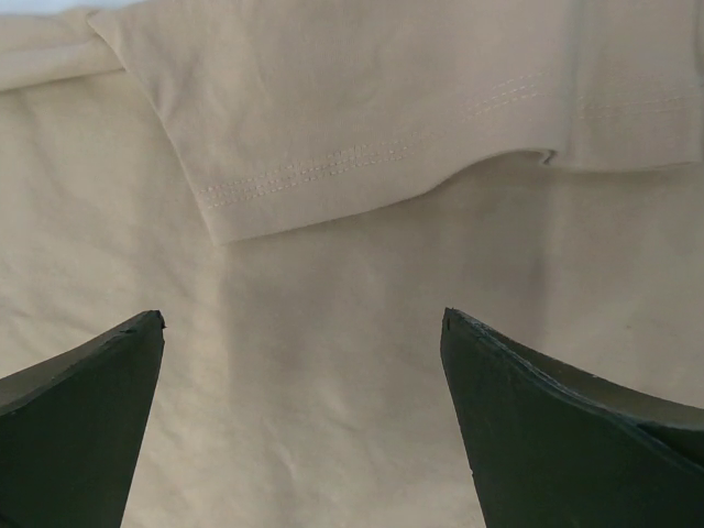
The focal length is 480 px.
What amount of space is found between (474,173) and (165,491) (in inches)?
6.51

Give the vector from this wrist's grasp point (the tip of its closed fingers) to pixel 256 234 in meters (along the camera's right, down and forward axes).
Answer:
(-0.019, -0.028, 0.024)

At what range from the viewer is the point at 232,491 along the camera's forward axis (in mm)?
176

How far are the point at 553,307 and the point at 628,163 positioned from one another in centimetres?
5.3

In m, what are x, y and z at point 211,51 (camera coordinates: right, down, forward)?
(-0.052, -0.079, 0.172)

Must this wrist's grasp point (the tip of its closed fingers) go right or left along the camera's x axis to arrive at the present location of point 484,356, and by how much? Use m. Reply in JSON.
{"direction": "right", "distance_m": 0.048}

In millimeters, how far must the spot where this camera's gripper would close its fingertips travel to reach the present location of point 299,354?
29

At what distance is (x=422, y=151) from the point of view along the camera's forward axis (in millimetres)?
168

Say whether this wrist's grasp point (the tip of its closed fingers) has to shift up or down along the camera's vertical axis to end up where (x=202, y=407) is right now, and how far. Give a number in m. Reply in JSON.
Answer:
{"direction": "down", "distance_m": 0.037}

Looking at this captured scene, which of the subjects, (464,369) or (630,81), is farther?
(630,81)

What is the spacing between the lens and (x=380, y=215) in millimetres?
170

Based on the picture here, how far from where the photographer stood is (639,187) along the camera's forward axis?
165 mm

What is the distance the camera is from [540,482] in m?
0.091

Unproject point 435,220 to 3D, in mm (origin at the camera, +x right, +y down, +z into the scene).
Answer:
(28, -15, 169)

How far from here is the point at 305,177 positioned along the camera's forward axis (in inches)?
6.73

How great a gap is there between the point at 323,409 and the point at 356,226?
68mm

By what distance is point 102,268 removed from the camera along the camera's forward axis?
0.579 feet

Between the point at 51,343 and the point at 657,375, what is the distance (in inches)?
8.70

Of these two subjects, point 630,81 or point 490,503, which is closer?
point 490,503

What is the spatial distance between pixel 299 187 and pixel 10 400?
116 millimetres

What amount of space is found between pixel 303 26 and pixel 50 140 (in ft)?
0.356

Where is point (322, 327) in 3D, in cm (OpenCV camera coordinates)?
(-1.1, 2.3, 17.2)

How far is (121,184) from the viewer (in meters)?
0.175

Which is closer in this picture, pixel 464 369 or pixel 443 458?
pixel 464 369

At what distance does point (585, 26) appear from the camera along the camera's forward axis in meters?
0.164
